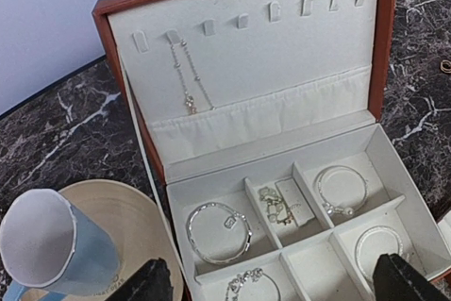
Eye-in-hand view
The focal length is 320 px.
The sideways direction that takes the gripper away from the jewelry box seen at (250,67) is right.
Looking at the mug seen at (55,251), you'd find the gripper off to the right in this shot.
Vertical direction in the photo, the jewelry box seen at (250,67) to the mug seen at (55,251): down.
